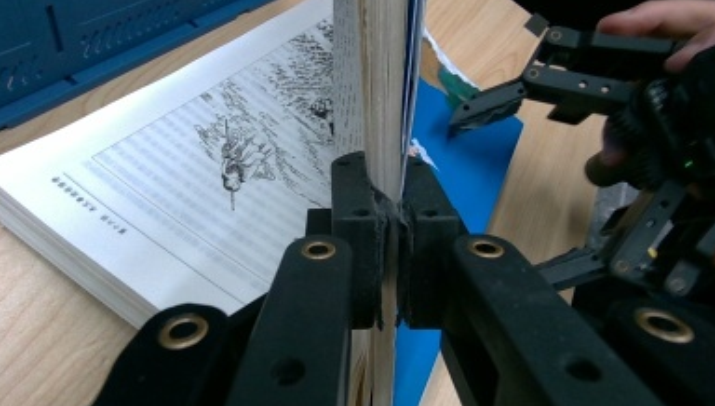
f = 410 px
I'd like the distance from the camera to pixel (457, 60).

14.0 inches

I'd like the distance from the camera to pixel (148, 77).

8.7 inches

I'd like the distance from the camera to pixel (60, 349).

5.9 inches

